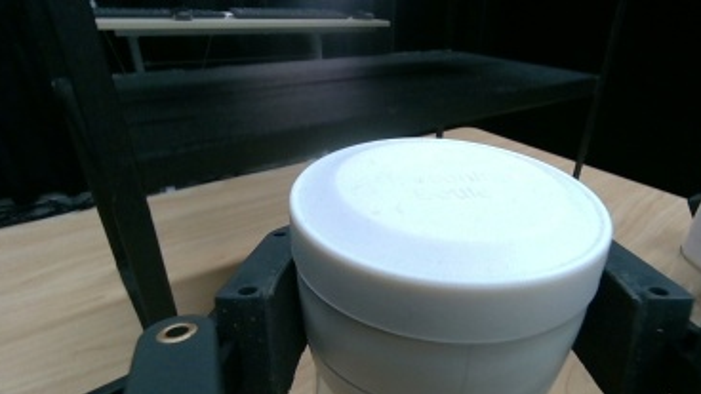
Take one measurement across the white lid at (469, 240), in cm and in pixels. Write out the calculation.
Physical span: about 5.4 cm
Edges: (292, 240), (610, 240)
Apparent span = 610 - 292 = 318 px
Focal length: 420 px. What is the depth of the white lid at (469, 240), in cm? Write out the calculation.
Depth = focal length * physical span / apparent span = 420 * 5.4 / 318 = 7.1 cm
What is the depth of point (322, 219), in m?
0.070
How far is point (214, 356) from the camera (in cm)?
6.3
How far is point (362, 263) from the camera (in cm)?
6.1
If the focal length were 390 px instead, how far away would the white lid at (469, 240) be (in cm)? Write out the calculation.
Depth = focal length * physical span / apparent span = 390 * 5.4 / 318 = 6.6 cm
